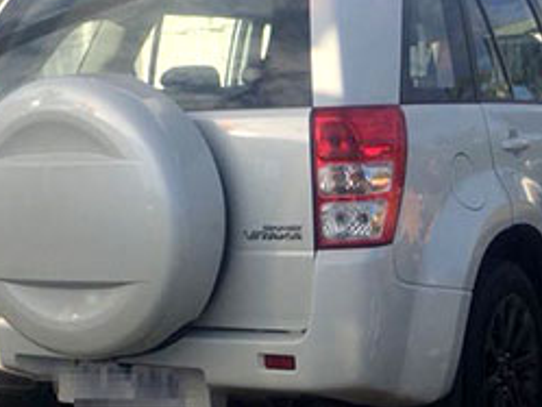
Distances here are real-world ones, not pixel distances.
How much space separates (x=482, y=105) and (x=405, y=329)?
100 centimetres

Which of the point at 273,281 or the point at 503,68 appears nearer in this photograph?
the point at 273,281

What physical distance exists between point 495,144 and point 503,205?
0.77 feet

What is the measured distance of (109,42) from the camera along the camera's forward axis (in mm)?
4282

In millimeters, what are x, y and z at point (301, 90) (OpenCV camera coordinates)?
(96, -345, 3702)

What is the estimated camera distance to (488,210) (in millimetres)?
4095

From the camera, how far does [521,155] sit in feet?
14.6

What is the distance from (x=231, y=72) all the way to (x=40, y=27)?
86 cm

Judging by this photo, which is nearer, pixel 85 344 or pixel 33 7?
pixel 85 344

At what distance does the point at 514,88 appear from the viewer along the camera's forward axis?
184 inches

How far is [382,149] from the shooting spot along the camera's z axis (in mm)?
3643

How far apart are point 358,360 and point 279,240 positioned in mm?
437

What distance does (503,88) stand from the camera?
15.0ft

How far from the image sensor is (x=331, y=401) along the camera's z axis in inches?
154

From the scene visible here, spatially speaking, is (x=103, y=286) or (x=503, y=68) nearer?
(x=103, y=286)

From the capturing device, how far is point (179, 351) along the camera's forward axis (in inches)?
150

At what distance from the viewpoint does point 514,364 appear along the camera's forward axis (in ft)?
14.2

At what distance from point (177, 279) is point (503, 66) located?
1775 millimetres

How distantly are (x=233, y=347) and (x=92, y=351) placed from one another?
44 cm

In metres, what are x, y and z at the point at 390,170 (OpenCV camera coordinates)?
(0.37, -0.10, 3.65)

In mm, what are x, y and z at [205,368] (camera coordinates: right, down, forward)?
(-206, 525, 3797)
